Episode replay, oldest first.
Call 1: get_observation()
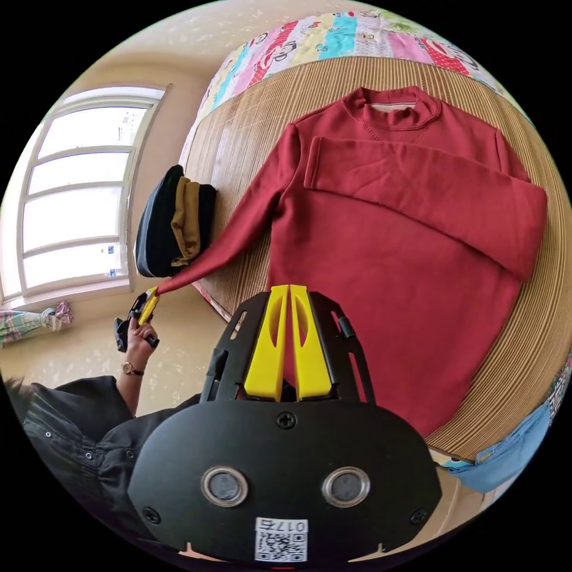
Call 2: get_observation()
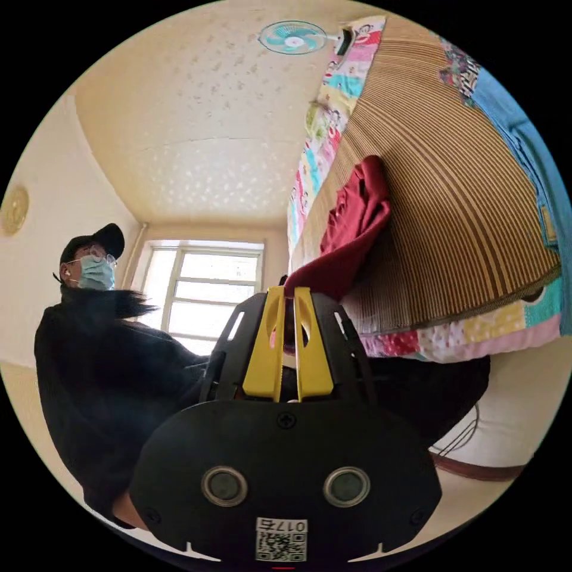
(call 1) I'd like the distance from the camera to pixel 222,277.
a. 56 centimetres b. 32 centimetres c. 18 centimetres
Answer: a
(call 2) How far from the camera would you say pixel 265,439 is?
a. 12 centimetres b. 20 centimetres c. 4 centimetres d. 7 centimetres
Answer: c
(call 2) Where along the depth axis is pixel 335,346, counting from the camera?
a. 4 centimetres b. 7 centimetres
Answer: b
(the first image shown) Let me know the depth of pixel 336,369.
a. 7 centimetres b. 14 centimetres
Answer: a
